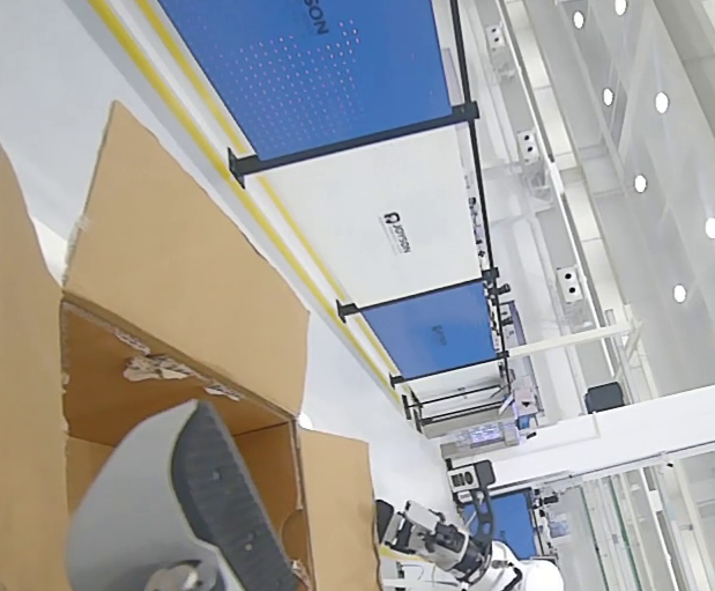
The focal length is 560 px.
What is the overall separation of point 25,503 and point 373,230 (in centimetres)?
313.3

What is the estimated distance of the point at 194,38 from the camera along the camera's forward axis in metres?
2.449

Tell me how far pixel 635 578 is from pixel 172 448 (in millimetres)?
7400

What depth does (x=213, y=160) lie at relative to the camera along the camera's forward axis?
2.690 meters

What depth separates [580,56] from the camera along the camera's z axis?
7800mm

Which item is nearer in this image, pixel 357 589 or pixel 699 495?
pixel 357 589

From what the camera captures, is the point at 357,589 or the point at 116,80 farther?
the point at 116,80

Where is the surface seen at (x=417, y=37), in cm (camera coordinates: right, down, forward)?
(24.2, -98.2, 236.5)

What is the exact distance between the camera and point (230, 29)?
2.404 meters

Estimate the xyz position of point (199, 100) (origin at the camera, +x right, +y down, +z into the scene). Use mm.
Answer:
(-625, -778, 2668)

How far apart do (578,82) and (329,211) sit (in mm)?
6037

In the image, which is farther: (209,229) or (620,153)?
(620,153)

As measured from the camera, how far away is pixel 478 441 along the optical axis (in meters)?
5.592

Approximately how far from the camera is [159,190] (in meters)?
0.412

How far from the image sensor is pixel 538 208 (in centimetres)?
713.4

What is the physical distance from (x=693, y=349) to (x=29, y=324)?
287.86 inches

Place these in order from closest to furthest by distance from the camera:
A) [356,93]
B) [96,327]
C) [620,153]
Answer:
[96,327]
[356,93]
[620,153]

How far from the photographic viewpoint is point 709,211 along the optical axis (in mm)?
5683

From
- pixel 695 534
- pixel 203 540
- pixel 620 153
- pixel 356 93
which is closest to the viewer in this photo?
pixel 203 540

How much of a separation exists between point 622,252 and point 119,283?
7.532 metres

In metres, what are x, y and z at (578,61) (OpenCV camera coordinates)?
(2.992, -3.217, 7.832)

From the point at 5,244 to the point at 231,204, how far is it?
103.24 inches

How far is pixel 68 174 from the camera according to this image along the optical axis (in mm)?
1744
